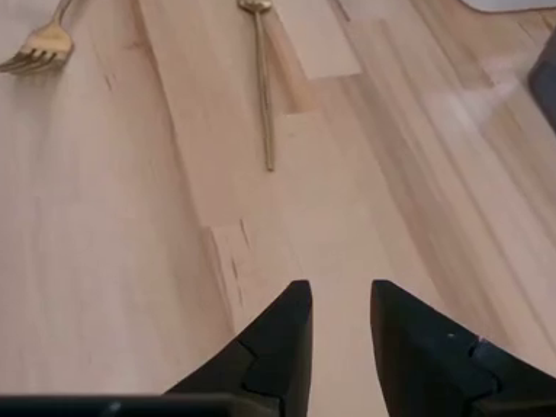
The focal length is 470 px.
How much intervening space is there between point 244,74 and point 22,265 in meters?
0.171

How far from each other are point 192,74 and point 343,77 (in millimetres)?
100

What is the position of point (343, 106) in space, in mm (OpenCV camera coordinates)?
(43, -66, 308)

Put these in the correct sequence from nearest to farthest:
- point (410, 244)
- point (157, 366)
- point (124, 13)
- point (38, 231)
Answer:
point (157, 366) → point (38, 231) → point (410, 244) → point (124, 13)

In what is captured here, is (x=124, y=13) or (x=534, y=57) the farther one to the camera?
(x=534, y=57)

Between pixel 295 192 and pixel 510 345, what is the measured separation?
0.463 feet

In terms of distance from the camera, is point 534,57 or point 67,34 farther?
point 534,57

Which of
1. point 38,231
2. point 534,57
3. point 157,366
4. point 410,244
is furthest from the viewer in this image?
point 534,57

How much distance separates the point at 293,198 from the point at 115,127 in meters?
0.110

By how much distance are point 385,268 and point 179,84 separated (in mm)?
168

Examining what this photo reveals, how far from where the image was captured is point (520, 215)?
283 millimetres

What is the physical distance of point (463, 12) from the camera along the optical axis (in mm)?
378

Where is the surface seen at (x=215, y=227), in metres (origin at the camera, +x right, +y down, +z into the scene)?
(-0.033, 0.010, 0.253)

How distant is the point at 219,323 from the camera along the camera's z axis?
8.95 inches

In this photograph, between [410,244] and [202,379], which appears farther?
[410,244]

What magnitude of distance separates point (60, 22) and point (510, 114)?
308 mm

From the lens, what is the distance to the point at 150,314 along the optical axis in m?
0.226

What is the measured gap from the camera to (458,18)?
1.224ft

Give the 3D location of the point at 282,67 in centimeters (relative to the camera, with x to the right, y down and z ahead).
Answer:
(0.3, -9.4, 31.9)

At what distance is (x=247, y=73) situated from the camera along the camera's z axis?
31.2 centimetres

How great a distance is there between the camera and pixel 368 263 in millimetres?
253

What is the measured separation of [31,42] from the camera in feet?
0.967

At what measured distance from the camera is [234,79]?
30.8 cm
